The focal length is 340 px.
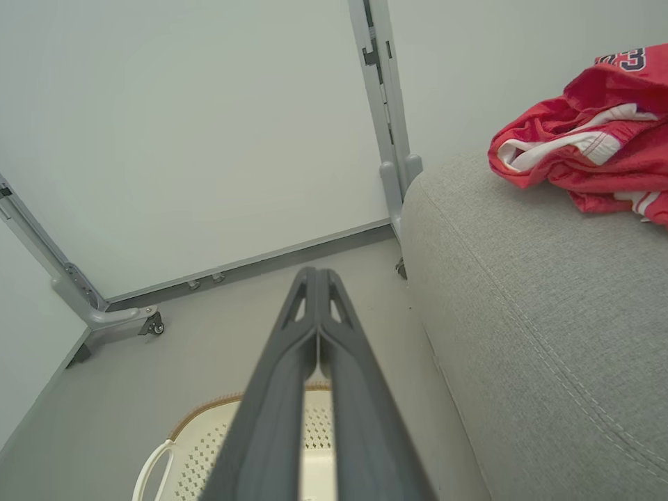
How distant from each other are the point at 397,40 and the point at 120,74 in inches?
24.33

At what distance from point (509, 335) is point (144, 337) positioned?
98.0 centimetres

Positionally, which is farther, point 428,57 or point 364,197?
point 364,197

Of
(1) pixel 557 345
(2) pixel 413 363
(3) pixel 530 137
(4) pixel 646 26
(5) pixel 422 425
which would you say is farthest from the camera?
(4) pixel 646 26

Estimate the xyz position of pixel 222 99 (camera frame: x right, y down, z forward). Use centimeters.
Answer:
(-25.8, -35.1, 76.7)

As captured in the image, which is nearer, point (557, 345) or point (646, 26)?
point (557, 345)

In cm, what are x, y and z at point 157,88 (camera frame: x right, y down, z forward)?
(-40.2, -37.1, 73.9)

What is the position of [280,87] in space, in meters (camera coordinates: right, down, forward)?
(-0.123, -0.373, 0.768)

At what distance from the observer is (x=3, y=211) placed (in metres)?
0.740

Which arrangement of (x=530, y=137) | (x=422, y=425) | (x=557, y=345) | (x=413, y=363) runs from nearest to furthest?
1. (x=557, y=345)
2. (x=530, y=137)
3. (x=422, y=425)
4. (x=413, y=363)

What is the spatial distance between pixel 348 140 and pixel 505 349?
0.669 metres

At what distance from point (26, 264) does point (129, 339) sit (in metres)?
0.340

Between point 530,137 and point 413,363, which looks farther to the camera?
point 413,363

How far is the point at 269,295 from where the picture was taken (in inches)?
37.38

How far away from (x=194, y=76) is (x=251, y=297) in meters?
0.579

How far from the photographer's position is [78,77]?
2.318 ft

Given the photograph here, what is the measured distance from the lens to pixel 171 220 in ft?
2.991

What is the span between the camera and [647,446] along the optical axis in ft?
0.631

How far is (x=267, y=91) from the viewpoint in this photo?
770 millimetres

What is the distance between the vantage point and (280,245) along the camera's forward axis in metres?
0.985

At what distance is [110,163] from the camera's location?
31.95 inches

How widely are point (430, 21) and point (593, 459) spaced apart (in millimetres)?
799

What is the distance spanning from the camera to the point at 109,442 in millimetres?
685
